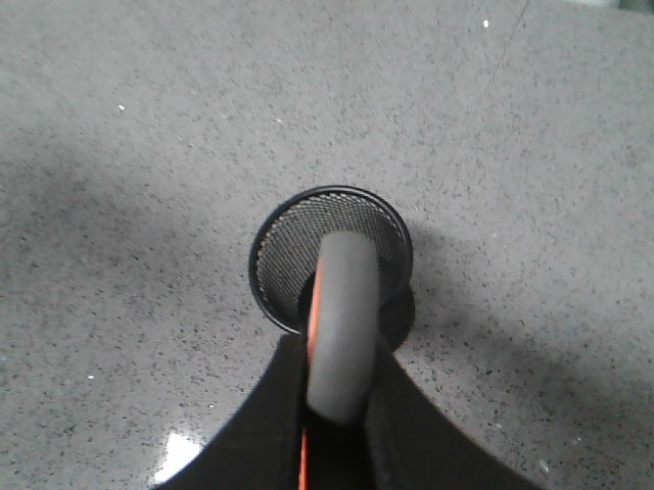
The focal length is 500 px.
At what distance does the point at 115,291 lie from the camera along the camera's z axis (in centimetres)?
39.3

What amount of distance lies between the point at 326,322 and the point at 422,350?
0.858 feet

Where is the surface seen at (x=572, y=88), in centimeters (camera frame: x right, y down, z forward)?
(18.9, -11.4, 39.4)

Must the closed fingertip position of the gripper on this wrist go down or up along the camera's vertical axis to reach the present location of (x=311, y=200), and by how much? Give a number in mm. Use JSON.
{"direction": "up", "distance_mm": 51}

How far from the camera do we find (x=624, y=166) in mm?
359

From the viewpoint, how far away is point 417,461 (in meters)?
0.065

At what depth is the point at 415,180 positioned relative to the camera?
386 millimetres

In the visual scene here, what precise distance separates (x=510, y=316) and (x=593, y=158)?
5.35 inches

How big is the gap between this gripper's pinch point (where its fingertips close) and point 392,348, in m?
0.222

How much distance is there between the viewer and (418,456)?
0.067 metres

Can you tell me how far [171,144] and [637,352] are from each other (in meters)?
0.388

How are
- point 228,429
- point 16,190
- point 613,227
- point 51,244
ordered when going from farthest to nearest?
point 16,190 > point 51,244 > point 613,227 > point 228,429

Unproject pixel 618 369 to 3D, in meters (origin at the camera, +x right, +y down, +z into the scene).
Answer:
(0.173, 0.081, 0.304)

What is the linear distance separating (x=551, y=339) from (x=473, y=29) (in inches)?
10.79

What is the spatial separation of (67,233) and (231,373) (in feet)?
0.646

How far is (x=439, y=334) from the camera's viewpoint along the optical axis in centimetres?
33.3

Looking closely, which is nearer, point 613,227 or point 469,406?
point 469,406

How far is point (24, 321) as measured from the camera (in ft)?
1.299

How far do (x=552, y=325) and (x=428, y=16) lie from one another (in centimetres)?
29.3

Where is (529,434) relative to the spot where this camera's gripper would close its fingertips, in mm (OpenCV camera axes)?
(117, 86, 181)

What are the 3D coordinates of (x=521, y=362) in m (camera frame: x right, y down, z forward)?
(0.120, 0.081, 0.316)

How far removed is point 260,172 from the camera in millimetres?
416

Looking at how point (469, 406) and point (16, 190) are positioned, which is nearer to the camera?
point (469, 406)

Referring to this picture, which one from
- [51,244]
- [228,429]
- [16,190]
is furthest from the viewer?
[16,190]

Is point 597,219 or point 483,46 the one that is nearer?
point 597,219

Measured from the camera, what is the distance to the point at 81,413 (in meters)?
0.356

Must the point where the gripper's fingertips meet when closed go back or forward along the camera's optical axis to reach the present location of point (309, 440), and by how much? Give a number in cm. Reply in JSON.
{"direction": "back", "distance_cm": 2.8}
